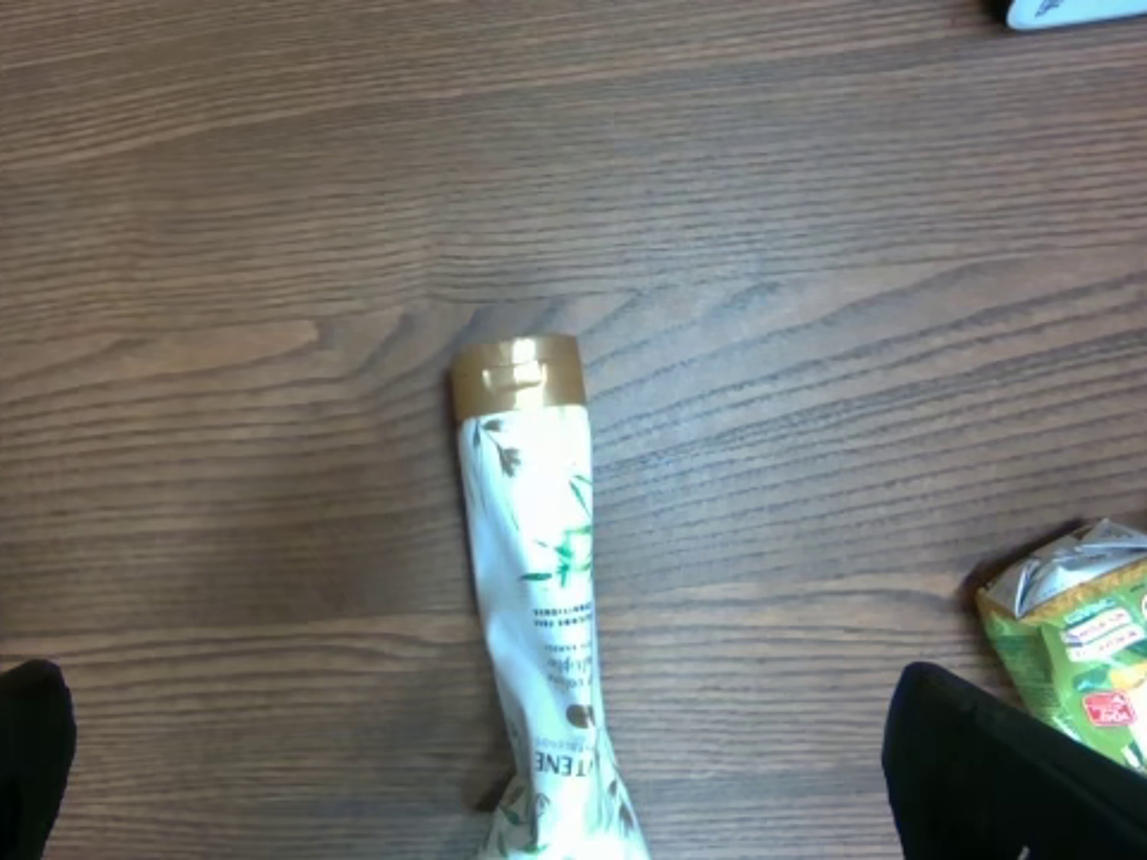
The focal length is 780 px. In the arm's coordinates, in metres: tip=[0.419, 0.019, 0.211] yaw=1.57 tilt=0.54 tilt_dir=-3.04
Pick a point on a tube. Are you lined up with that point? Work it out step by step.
Tube: at (565, 815)
Going straight down, the gripper lands at: (494, 572)
Offset right in the image: about 0.024 m
Offset up in the image: about -0.077 m
Image right, in the arm's axes = (cos(yaw), sin(yaw)) = (cos(1.57), sin(1.57)) = (0.001, 1.000)
Image up, in the arm's axes = (-sin(yaw), cos(yaw)) = (-1.000, 0.001)
Move = offset right * image right + offset up * image up = 0.024 * (0.001, 1.000) + (-0.077) * (-1.000, 0.001) = (0.077, 0.024) m
Target = tip + move = (0.419, 0.019) + (0.077, 0.024) = (0.496, 0.043) m
Length of the move = sqrt(0.077^2 + 0.024^2) = 0.081 m
Lined up (within 0.02 m)? 0.081 >= 0.02, so no
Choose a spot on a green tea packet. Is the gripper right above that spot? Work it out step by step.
Green tea packet: at (1100, 612)
Going straight down, the gripper lands at: (494, 572)
Offset right in the image: about 0.206 m
Offset up in the image: about -0.011 m
Image right, in the arm's axes = (cos(yaw), sin(yaw)) = (cos(1.57), sin(1.57)) = (0.001, 1.000)
Image up, in the arm's axes = (-sin(yaw), cos(yaw)) = (-1.000, 0.001)
Move = offset right * image right + offset up * image up = 0.206 * (0.001, 1.000) + (-0.011) * (-1.000, 0.001) = (0.011, 0.206) m
Target = tip + move = (0.419, 0.019) + (0.011, 0.206) = (0.430, 0.225) m
Length of the move = sqrt(0.011^2 + 0.206^2) = 0.206 m
Lined up (within 0.02 m)? 0.206 >= 0.02, so no
